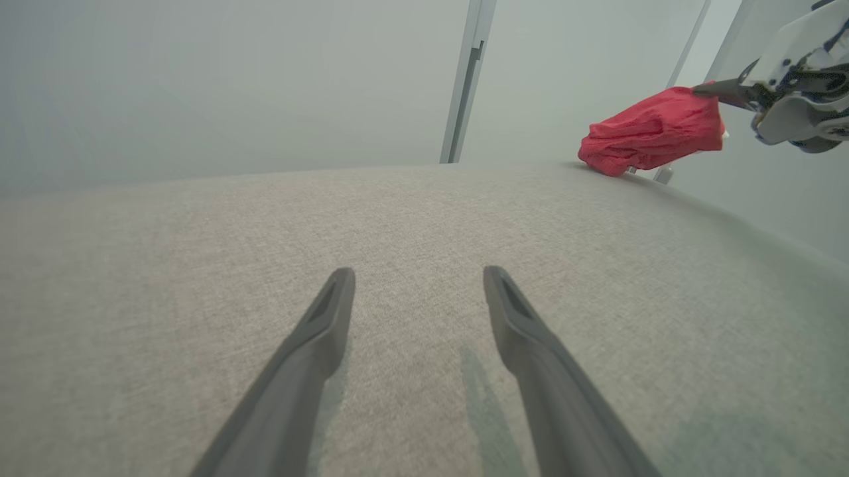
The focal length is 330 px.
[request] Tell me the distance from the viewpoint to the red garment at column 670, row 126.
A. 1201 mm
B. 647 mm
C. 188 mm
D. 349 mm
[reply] D
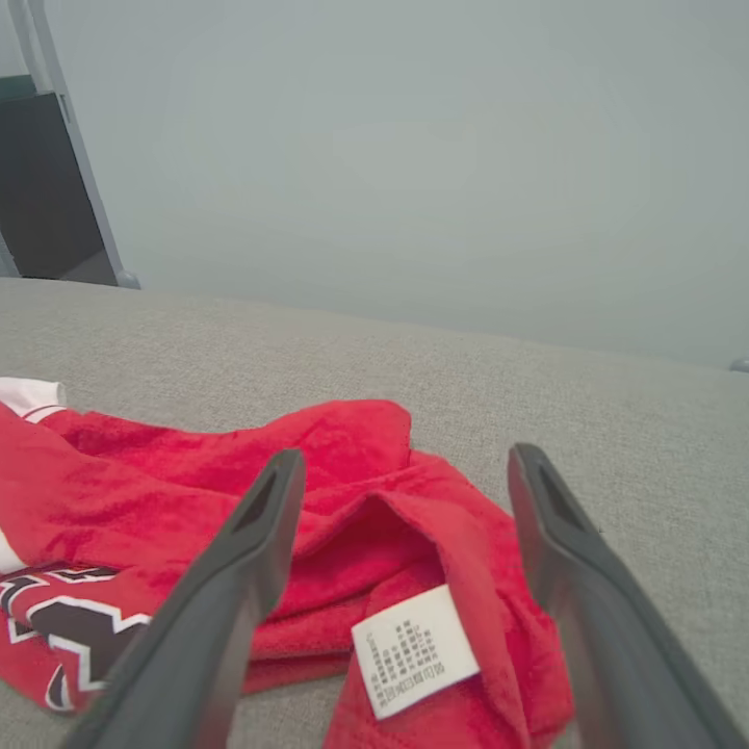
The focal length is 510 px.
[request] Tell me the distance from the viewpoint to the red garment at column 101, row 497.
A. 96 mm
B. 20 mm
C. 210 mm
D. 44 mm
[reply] C
